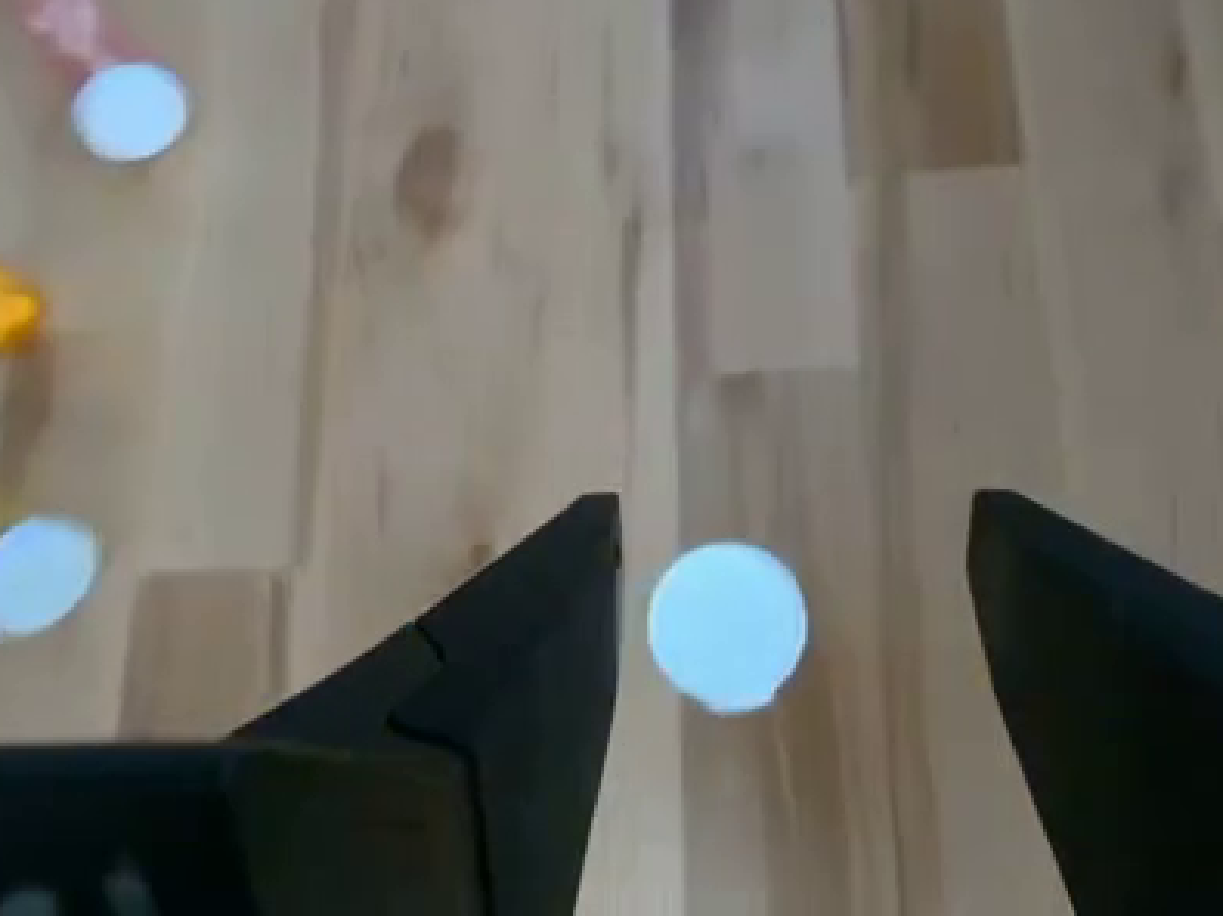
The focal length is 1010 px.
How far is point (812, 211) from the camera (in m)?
0.248
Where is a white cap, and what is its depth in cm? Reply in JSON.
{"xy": [729, 604], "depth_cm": 16.5}
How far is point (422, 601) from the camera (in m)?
0.231
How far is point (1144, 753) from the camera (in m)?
0.072
